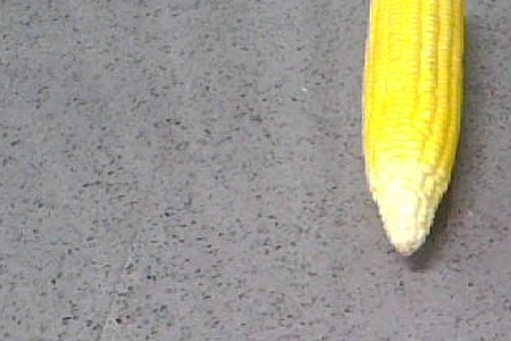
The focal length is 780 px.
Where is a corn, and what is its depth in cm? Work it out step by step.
Position in the image: (414, 35)
Opposite edges: (364, 101), (461, 106)
Apparent span = sqrt((461 - 364)^2 + (106 - 101)^2) = 97 px
True span: about 4.5 cm
Distance = focal length * true span / apparent span = 780 * 4.5 / 97 = 36.2 cm
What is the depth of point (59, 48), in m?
0.439
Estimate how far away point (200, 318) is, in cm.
33.1
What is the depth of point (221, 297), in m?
0.337
